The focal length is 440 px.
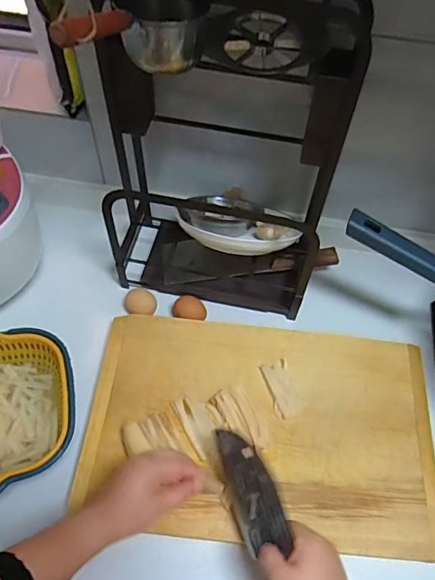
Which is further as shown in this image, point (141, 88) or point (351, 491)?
point (141, 88)

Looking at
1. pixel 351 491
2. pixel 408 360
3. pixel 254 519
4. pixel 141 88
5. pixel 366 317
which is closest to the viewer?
pixel 254 519

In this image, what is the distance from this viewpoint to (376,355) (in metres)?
0.676

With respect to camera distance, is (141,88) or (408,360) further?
(408,360)

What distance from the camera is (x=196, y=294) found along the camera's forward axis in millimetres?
747

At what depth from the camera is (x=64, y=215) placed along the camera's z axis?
74.0cm

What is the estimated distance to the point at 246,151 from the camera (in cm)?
87.8

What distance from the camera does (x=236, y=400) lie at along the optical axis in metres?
0.597

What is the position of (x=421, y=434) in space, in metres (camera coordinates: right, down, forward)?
(0.289, 0.206, 0.598)

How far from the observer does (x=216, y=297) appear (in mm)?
746

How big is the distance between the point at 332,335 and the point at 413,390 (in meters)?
0.146

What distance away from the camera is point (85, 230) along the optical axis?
2.489 feet

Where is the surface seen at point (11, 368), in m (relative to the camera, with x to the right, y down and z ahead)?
(-0.292, 0.114, 0.629)

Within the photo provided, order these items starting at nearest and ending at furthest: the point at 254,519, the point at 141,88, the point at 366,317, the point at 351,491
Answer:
the point at 254,519 < the point at 351,491 < the point at 141,88 < the point at 366,317

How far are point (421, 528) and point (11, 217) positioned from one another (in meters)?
0.664

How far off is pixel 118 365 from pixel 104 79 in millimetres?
370

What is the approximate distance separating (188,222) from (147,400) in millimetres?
283

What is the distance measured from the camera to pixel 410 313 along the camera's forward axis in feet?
2.479

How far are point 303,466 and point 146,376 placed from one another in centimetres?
25.6

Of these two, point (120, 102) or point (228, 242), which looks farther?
point (228, 242)

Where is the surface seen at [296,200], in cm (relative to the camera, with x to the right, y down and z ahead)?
(13.7, -14.8, 79.0)

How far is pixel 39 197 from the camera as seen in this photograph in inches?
28.08

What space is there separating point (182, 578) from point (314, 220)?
0.522 metres
